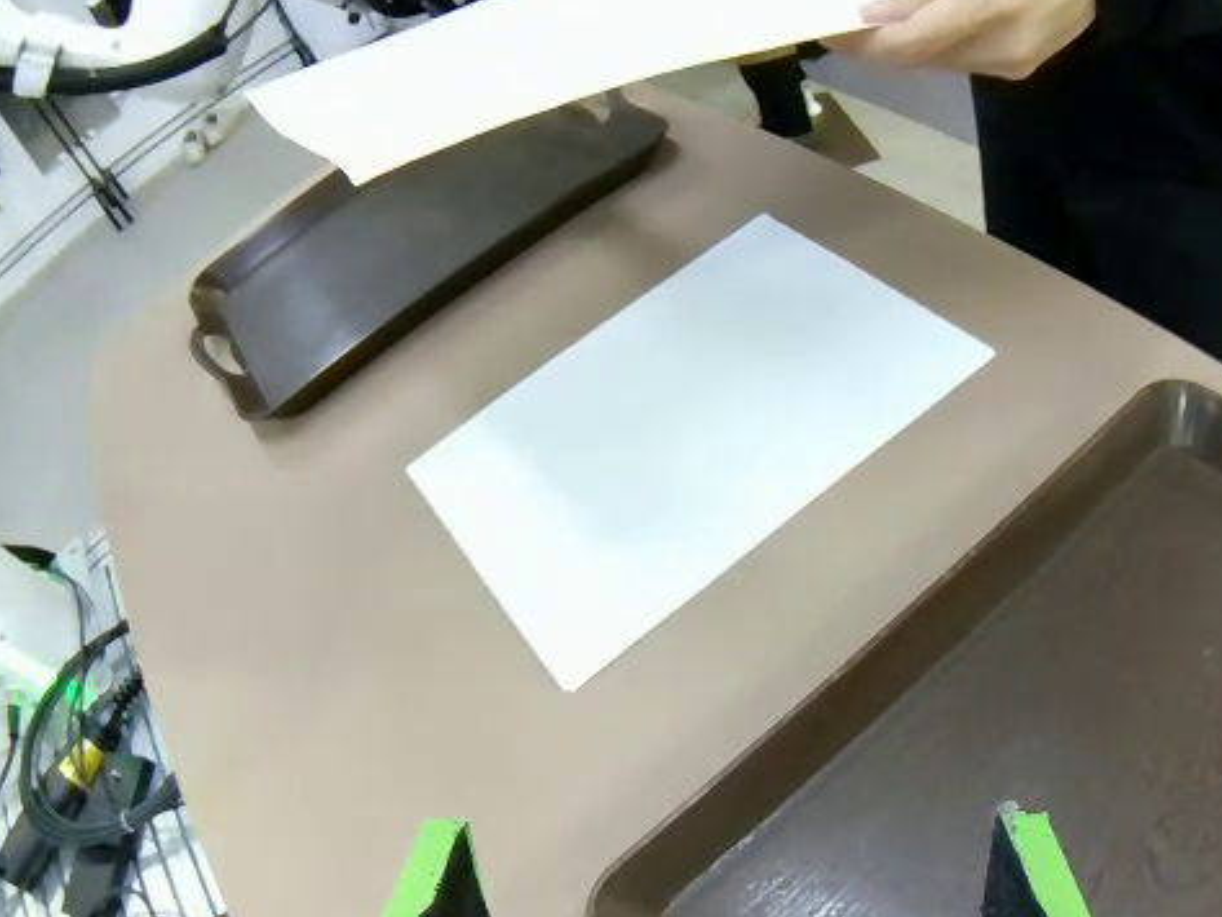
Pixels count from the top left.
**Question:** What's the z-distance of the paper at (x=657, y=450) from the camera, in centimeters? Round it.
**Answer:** 52

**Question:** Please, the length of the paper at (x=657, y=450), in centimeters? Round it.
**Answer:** 29

